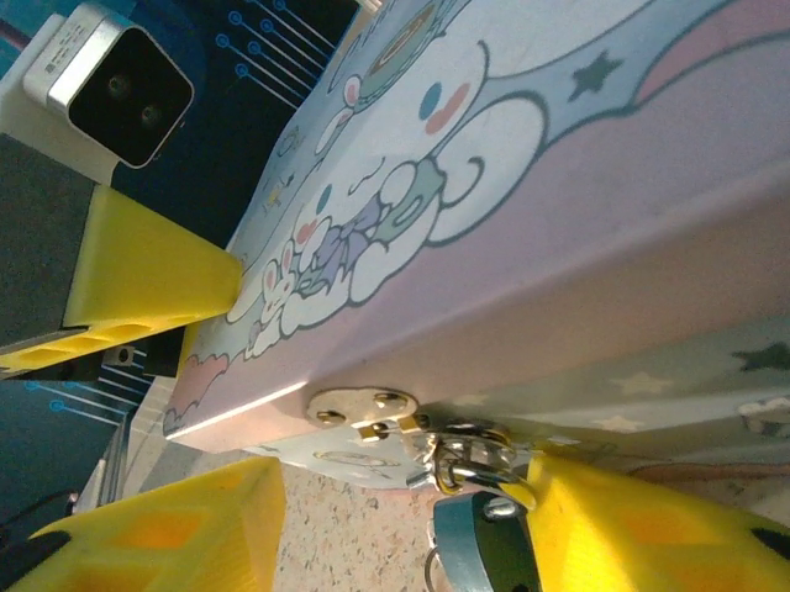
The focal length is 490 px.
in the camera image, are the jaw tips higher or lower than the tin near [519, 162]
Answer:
lower
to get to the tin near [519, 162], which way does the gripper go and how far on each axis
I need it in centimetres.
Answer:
right: 1.0 cm, up: 6.4 cm, back: 2.1 cm
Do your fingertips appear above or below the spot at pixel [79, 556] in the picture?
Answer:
above
